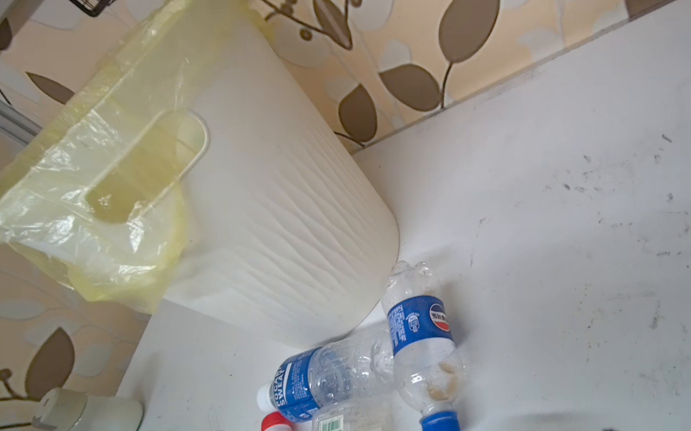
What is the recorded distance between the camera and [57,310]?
768mm

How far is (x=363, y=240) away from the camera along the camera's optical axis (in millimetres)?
401

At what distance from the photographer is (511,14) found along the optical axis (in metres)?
0.470

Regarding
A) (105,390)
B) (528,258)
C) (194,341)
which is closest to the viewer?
(528,258)

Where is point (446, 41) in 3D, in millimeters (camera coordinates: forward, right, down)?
(513, 145, -225)

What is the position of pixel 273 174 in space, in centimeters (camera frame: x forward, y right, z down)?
(31.6, -5.4, -3.0)

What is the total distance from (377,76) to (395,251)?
0.878 feet

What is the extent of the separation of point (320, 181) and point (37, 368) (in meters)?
0.685

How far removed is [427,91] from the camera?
1.859 ft

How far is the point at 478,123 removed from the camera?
49.4 centimetres

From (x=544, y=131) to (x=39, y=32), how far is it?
0.723 meters

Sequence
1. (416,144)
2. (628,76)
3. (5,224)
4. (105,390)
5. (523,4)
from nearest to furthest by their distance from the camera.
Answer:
(5,224), (628,76), (523,4), (416,144), (105,390)

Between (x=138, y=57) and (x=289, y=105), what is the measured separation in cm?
11.6

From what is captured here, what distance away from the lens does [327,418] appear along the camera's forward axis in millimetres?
317

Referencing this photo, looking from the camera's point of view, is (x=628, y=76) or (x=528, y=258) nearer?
(x=528, y=258)

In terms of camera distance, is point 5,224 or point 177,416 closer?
point 5,224

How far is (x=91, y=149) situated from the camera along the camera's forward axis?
0.251 meters

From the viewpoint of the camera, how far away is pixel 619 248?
0.936ft

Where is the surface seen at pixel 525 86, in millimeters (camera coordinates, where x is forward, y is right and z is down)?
(473, 246, -163)

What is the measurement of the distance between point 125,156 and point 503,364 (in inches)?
12.49

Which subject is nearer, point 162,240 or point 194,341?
point 162,240

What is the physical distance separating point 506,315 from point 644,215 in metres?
0.149

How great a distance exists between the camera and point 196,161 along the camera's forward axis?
280 mm
